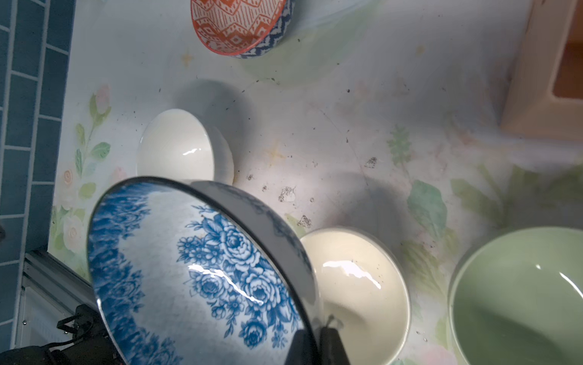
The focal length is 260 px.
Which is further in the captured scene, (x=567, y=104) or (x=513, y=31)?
(x=513, y=31)

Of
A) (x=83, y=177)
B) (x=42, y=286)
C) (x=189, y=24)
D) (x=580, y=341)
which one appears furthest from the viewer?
(x=42, y=286)

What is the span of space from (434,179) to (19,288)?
2.645 ft

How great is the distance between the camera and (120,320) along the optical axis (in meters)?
0.134

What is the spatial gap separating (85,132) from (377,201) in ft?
1.670

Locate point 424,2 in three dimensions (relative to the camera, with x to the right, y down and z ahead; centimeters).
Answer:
(12.6, -15.8, 23.9)

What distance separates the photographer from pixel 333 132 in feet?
0.906

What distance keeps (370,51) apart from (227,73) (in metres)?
0.181

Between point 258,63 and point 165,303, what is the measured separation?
26.6cm

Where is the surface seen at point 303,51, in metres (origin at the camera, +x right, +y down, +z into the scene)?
(0.015, -0.137, 0.294)

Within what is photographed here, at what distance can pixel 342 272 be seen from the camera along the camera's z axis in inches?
10.39

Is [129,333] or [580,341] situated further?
[580,341]

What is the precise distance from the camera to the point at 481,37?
21.8 cm

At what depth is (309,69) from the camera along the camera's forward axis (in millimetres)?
290

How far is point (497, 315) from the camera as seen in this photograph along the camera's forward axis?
0.207m

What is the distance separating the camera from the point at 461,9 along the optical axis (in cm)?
22.5

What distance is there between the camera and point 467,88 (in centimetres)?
22.2
